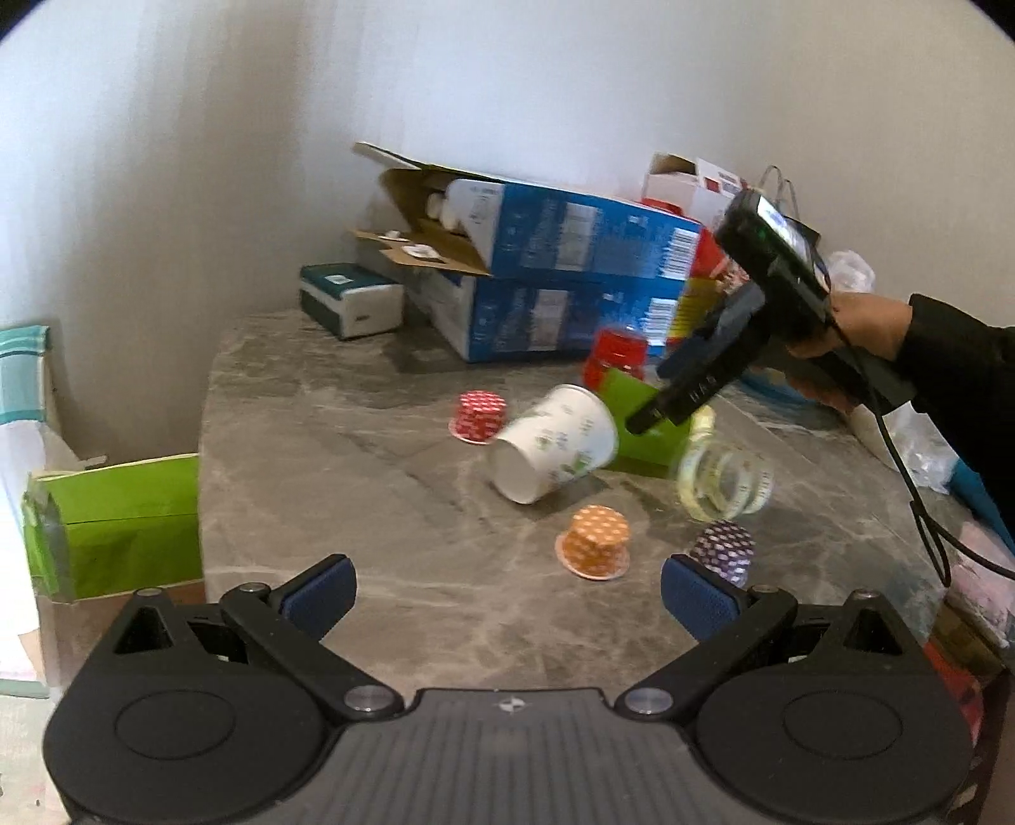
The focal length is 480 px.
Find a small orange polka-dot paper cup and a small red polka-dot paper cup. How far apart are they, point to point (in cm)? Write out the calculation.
Small orange polka-dot paper cup: at (594, 548), depth: about 27.3 cm
Small red polka-dot paper cup: at (481, 414), depth: about 37.5 cm
Offset across the image: about 11.3 cm
Depth offset = 37.5 - 27.3 = 10.2 cm
Total distance = sqrt(offset across the image^2 + depth offset^2) = sqrt(11.3^2 + 10.2^2) = 15.2 cm
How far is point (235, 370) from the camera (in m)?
0.429
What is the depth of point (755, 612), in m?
0.082
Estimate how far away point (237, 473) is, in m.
0.306
